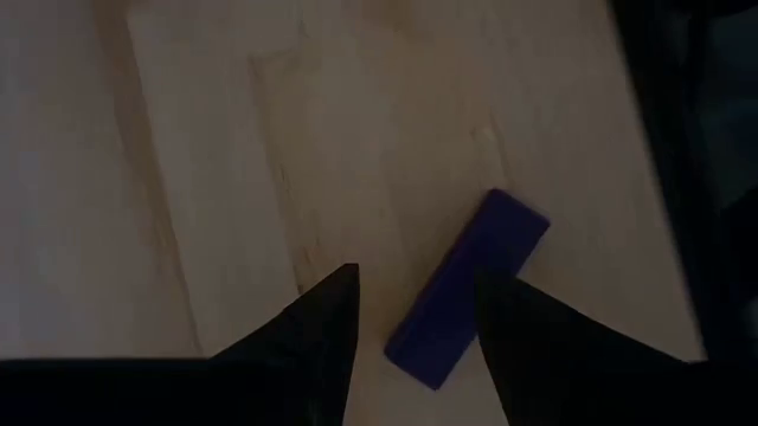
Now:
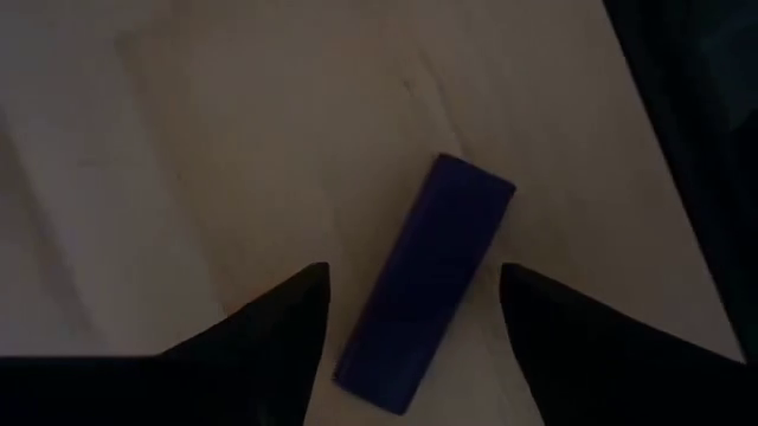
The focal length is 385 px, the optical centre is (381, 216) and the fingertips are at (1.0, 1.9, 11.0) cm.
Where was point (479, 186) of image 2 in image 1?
[523, 218]
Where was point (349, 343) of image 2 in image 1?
[400, 328]
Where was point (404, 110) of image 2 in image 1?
[468, 151]
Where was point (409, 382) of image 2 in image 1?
[448, 363]
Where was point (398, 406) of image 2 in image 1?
[435, 383]
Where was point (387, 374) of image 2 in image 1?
[432, 354]
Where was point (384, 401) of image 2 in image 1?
[424, 377]
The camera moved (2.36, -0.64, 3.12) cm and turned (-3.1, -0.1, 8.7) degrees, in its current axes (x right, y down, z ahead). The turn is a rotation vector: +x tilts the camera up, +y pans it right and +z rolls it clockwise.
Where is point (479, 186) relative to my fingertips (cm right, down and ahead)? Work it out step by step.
Same point in image 1: (523, 218)
Lens distortion: small
Without the rotation = (523, 218) rotated by (3.1, 0.1, -8.7) degrees = (521, 176)
Shift in x = 521 - 479 = 42 px
Pixels from centre = 521 - 381 = 140 px
Depth = (focal length * move right - pixels from centre * move ahead) / shift = (385 * 2.36 - 140 * 3.12) / 42 = (908.6 - 436.8) / 42 = 471.8 / 42 = 11.2 cm
Right of the camera = (x - centre x) * depth / focal length = (479 - 381) * 11.2 / 385 = 2.9 cm
Down from the camera = (y - centre y) * depth / focal length = (186 - 216) * 11.2 / 385 = -0.9 cm
From the fingertips = (right, down, depth) - fingertips = (2.9, -0.9, 11.2) - (1.0, 1.9, 11.0) = (1.9, -2.8, 0.2) cm
Would closing now pinch that exact spot? no
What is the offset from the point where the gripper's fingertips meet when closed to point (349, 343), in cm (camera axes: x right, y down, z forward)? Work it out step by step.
Same point in image 1: (400, 328)
Lens distortion: small
Without the rotation = (400, 328) rotated by (3.1, 0.1, -8.7) degrees = (415, 302)
Shift in x = 415 - 349 = 66 px
Pixels from centre = 415 - 381 = 34 px
Depth = (focal length * move right - pixels from centre * move ahead) / shift = (385 * 2.36 - 34 * 3.12) / 66 = (908.6 - 106.08) / 66 = 802.52 / 66 = 12.2 cm
Right of the camera = (x - centre x) * depth / focal length = (349 - 381) * 12.2 / 385 = -1.0 cm
Down from the camera = (y - centre y) * depth / focal length = (343 - 216) * 12.2 / 385 = 4.0 cm
From the fingertips = (right, down, depth) - fingertips = (-1.0, 4.0, 12.2) - (1.0, 1.9, 11.0) = (-2.0, 2.1, 1.2) cm
Would closing now pinch that exact spot? no
